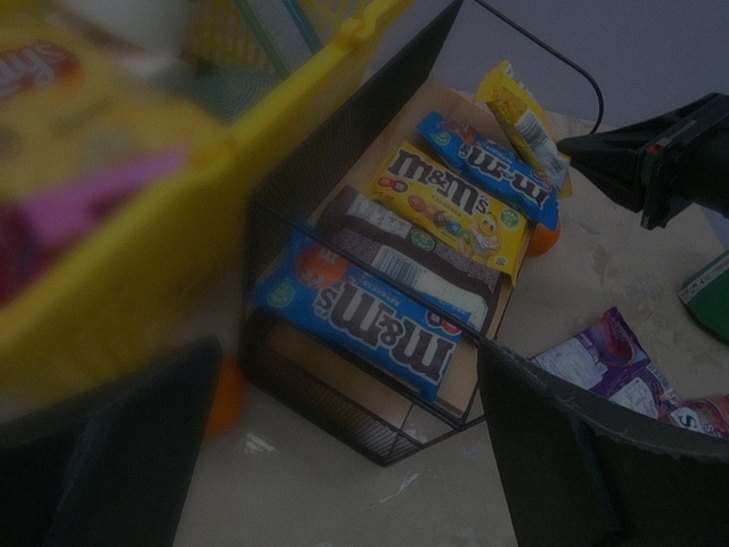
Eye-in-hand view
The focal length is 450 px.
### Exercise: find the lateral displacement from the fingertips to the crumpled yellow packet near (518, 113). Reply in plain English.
Laterally, the crumpled yellow packet near (518, 113) lies away from the gripper tips by 0.125 m to the right.

